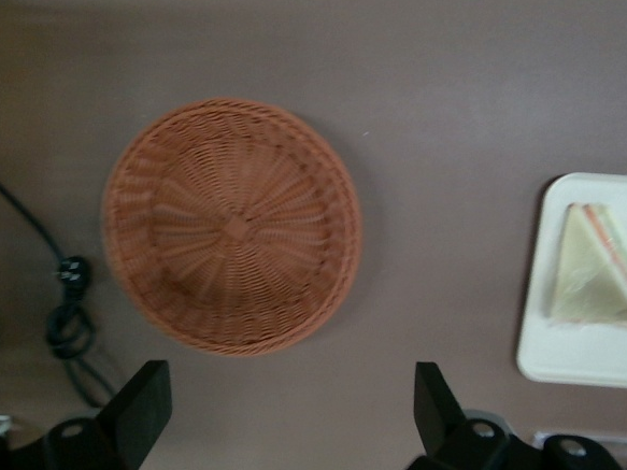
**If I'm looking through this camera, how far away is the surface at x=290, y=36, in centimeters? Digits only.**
47.9

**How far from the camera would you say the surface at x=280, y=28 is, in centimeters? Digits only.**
47.8

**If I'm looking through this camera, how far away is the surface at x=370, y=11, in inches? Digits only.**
18.4

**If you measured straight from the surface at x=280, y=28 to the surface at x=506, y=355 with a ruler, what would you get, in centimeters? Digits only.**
49.1

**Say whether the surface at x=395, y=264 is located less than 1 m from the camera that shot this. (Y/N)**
Y

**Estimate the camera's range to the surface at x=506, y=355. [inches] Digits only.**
20.9

